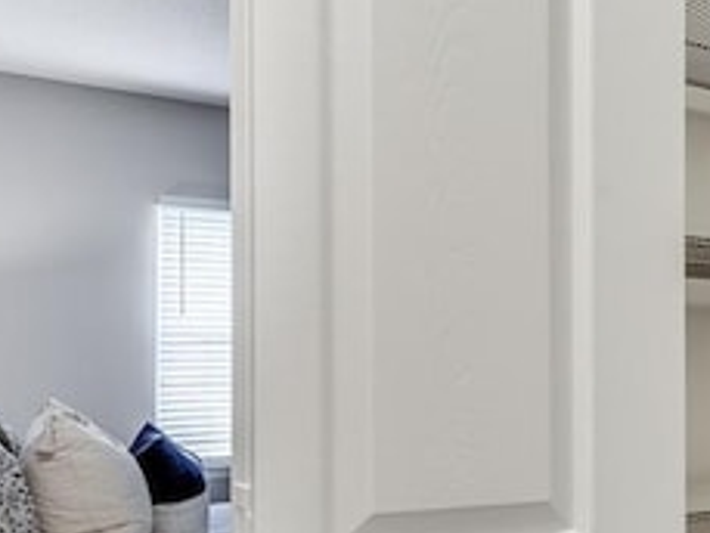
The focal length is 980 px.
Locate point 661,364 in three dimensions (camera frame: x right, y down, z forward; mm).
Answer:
(344, 109, 1052)

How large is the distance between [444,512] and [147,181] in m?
4.22

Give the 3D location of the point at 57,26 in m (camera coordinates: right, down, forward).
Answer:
(-1.08, -0.89, 4.11)

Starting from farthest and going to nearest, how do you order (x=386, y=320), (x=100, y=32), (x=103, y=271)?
(x=103, y=271) → (x=100, y=32) → (x=386, y=320)

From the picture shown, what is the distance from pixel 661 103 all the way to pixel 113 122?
4175 mm

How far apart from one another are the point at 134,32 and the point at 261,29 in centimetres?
331

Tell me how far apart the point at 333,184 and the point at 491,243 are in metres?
0.17

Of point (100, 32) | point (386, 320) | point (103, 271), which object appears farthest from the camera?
point (103, 271)

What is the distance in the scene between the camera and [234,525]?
101 centimetres

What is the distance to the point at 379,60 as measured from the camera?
3.23ft

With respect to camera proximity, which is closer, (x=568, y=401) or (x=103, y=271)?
(x=568, y=401)

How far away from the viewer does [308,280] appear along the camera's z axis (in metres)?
0.95

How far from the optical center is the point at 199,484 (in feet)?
11.4

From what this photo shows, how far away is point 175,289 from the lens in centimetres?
502

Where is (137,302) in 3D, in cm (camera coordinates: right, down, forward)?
(-99, 19, 492)

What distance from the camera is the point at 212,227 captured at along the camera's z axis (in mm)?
5141

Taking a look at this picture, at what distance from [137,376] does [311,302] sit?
13.4ft

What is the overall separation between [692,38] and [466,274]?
776mm

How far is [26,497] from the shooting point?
302 cm

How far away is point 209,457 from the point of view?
4976mm

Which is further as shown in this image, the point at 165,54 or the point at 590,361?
the point at 165,54

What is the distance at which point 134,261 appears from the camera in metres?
4.95
